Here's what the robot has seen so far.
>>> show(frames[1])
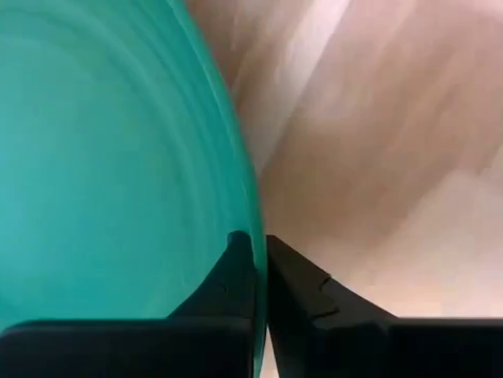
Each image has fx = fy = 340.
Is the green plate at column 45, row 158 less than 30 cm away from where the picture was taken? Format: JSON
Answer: {"estimate": true}
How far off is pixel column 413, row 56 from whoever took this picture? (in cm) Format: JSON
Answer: {"estimate_cm": 10.0}
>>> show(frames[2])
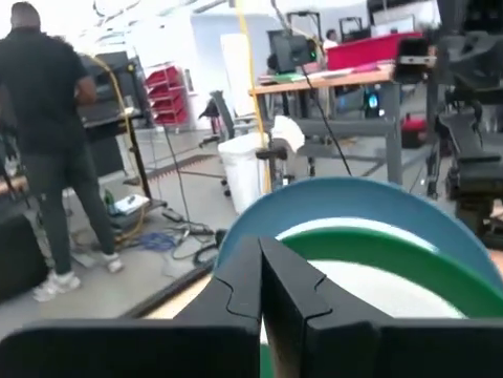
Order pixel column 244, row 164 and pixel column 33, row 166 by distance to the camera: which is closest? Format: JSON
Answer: {"estimate": "pixel column 33, row 166"}
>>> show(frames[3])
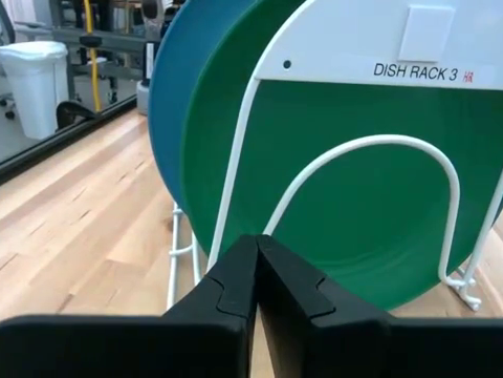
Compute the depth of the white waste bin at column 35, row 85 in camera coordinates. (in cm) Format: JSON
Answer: {"estimate_cm": 228.7}
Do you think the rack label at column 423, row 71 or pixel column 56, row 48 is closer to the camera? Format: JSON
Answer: {"estimate": "rack label at column 423, row 71"}
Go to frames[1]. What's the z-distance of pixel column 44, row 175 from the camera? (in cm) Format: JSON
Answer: {"estimate_cm": 14.0}
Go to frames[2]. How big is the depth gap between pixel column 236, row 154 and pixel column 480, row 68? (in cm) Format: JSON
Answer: {"estimate_cm": 241.0}
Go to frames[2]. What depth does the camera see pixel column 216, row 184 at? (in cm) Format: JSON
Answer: {"estimate_cm": 373.6}
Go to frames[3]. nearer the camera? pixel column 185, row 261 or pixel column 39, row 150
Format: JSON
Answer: {"estimate": "pixel column 185, row 261"}
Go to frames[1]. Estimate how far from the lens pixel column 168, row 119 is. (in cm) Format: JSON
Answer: {"estimate_cm": 12.0}
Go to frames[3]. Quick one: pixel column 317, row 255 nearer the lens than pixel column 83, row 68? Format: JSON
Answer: {"estimate": true}
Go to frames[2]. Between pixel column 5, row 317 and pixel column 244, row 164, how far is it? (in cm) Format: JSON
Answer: {"estimate_cm": 202.9}
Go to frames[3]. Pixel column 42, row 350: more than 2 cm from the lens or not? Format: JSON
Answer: {"estimate": true}
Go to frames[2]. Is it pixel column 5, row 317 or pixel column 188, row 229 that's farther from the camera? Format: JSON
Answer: {"estimate": "pixel column 188, row 229"}
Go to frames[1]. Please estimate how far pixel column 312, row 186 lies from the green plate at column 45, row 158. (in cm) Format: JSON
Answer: {"estimate_cm": 11.1}
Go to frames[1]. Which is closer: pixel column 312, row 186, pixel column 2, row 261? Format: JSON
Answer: {"estimate": "pixel column 312, row 186"}
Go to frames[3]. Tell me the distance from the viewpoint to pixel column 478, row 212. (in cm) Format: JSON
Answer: {"estimate_cm": 28.1}
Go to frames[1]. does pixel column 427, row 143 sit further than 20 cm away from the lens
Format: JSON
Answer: {"estimate": false}
